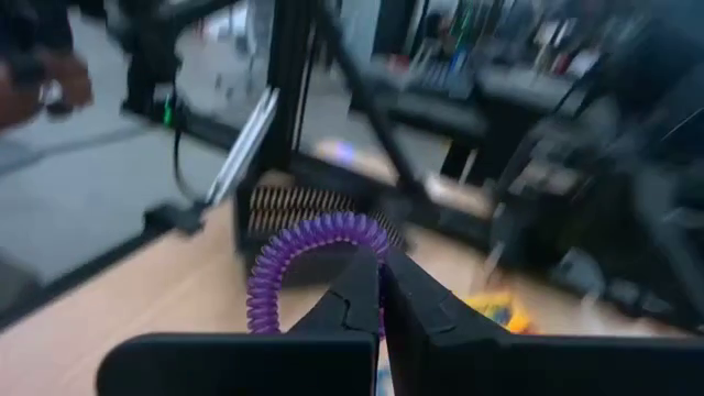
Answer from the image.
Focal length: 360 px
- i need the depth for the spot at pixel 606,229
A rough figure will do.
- 20 cm.
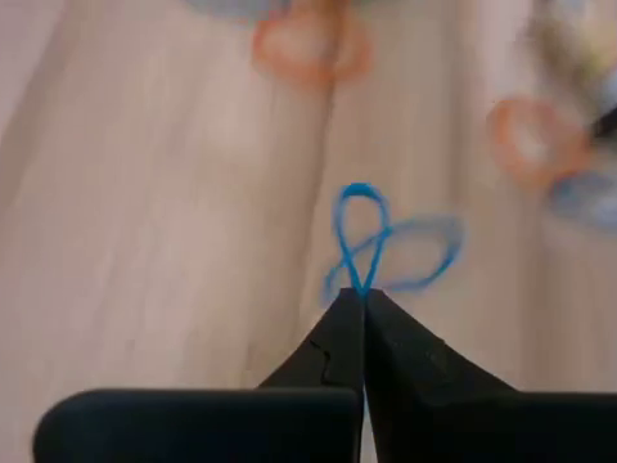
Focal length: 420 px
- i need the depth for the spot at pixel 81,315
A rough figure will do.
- 16 cm.
